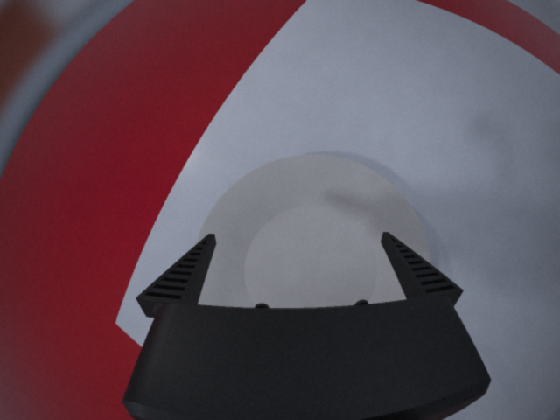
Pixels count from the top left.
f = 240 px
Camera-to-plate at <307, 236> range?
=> 21.1 cm
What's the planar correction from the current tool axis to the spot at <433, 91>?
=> right by 18.3 cm / up by 9.6 cm
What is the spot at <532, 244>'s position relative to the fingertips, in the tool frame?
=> right by 27.2 cm / down by 3.4 cm / forward by 1.8 cm
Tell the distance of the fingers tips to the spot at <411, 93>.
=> 24.5 cm
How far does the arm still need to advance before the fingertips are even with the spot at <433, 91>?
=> 17.5 cm
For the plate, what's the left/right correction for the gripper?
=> right by 1.2 cm
